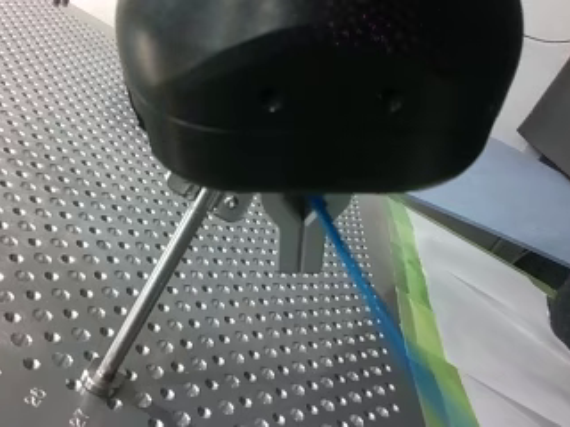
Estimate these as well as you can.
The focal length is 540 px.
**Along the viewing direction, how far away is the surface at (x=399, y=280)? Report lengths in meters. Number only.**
0.55

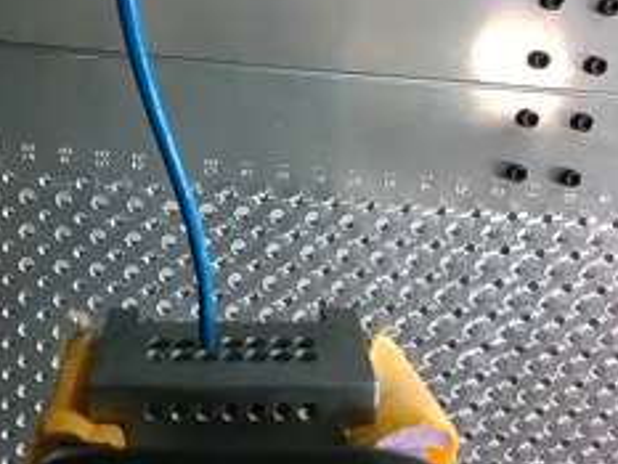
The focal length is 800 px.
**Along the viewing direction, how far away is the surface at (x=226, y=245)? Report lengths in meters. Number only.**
0.45

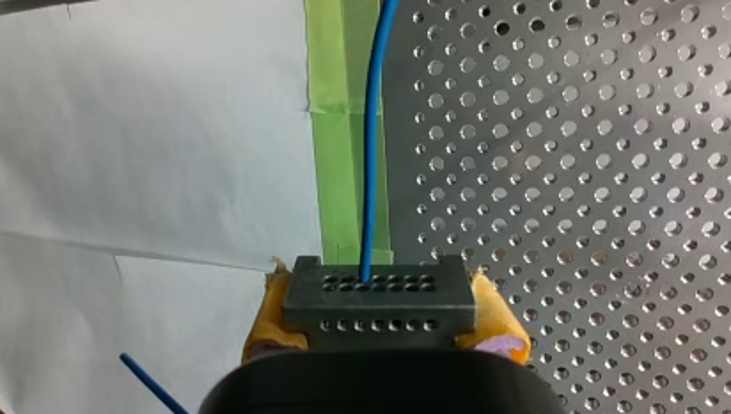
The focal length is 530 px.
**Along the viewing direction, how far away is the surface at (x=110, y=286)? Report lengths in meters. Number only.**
0.45

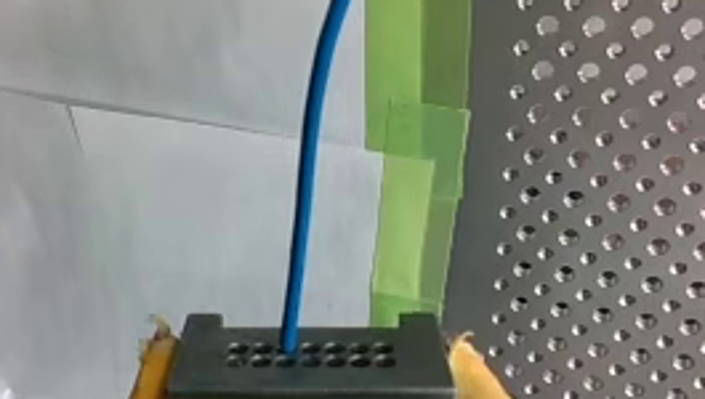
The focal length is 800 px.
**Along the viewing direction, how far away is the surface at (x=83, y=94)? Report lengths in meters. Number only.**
0.47

